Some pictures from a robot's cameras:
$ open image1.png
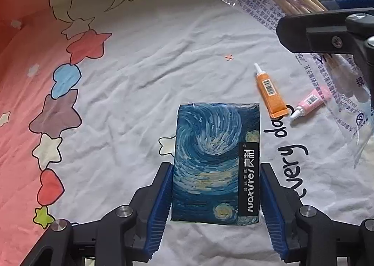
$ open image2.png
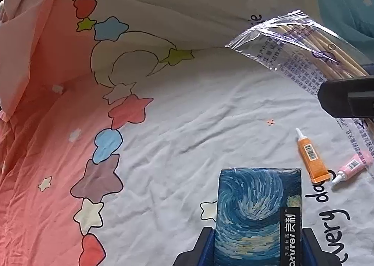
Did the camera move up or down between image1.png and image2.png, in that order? up
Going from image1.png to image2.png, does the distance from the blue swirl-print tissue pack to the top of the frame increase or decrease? increase
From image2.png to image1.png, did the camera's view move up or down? down
